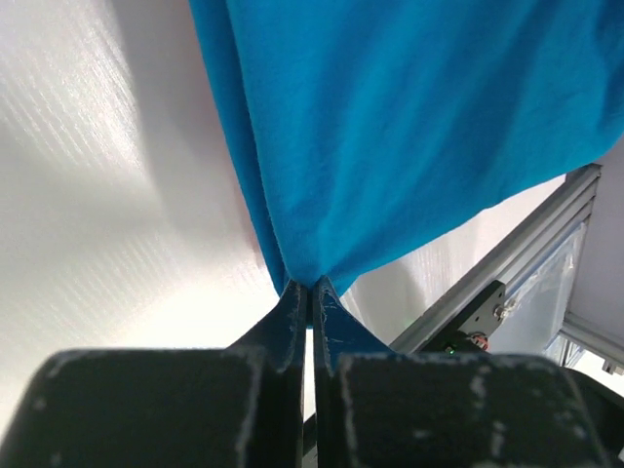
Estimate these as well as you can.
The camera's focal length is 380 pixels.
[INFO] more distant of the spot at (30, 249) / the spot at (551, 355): spot at (551, 355)
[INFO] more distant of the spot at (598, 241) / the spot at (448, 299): spot at (598, 241)
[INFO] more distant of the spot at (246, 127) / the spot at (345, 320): spot at (246, 127)
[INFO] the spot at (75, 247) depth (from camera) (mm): 146
